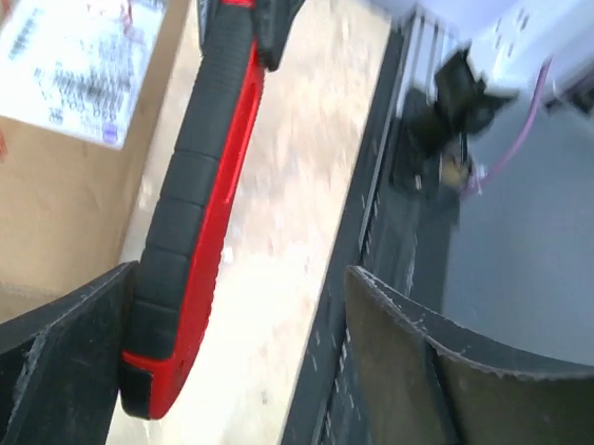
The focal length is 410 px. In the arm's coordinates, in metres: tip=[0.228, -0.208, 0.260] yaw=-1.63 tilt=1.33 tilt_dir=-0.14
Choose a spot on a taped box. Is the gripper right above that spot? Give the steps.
Taped box: pixel (50, 45)
Going straight down, the gripper lands at: (156, 356)
Error right in the image ≈ -0.098 m
Error up in the image ≈ 0.137 m
Image right, in the arm's axes = (cos(yaw), sin(yaw)) = (cos(-1.63), sin(-1.63)) = (-0.059, -0.998)
Image up, in the arm's axes = (-sin(yaw), cos(yaw)) = (0.998, -0.059)
Move = error right × image right + error up × image up = -0.098 × (-0.059, -0.998) + 0.137 × (0.998, -0.059) = (0.143, 0.090) m
Target = tip + move = (0.228, -0.208) + (0.143, 0.090) = (0.371, -0.118) m
Distance to move = √(0.143² + 0.090²) = 0.169 m
Lined up (within 0.02 m)? 0.169 ≥ 0.02, so no
